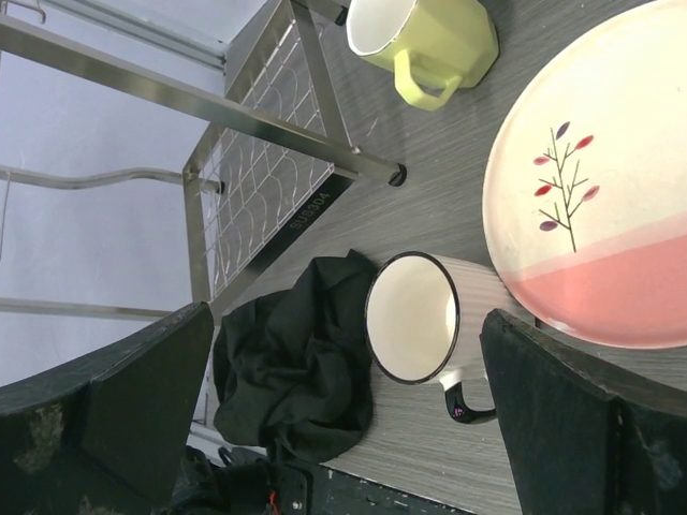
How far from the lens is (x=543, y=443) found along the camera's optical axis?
0.333ft

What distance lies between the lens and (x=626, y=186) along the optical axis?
0.897 feet

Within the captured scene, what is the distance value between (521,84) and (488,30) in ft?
0.167

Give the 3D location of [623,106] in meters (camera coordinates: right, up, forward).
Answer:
(0.173, 0.093, 0.281)

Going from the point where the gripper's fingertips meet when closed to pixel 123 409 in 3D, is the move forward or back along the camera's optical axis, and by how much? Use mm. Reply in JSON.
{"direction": "back", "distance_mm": 54}

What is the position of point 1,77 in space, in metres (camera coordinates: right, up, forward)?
(-0.543, 0.286, 0.747)

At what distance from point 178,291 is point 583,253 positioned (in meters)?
0.744

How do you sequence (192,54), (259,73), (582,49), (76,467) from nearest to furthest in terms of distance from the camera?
(76,467) → (582,49) → (259,73) → (192,54)

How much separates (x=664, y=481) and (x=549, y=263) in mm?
262

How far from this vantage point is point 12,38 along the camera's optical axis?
27.6 centimetres

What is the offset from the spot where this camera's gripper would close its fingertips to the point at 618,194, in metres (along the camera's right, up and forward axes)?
(0.167, 0.058, 0.127)

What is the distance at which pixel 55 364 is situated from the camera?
0.735m

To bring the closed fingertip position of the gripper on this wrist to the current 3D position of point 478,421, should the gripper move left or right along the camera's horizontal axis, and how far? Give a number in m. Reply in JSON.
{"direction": "right", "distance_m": 0.083}

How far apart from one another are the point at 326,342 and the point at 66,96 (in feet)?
2.196

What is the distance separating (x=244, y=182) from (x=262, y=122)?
294 millimetres

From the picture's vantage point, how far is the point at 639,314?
255 millimetres

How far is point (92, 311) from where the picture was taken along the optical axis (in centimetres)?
77.6

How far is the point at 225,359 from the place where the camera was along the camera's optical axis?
54.9 cm

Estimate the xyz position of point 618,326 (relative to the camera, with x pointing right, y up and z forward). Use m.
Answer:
(0.159, -0.040, 0.262)

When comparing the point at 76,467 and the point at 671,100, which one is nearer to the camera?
the point at 76,467

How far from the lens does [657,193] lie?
0.259m

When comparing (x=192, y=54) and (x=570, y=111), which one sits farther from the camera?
(x=192, y=54)

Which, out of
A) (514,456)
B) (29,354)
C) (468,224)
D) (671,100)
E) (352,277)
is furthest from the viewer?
(29,354)

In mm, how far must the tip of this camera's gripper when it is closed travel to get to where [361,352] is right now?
332

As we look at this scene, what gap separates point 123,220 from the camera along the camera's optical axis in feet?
2.719

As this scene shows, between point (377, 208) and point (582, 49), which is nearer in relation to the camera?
point (582, 49)

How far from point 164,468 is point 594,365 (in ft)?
0.337
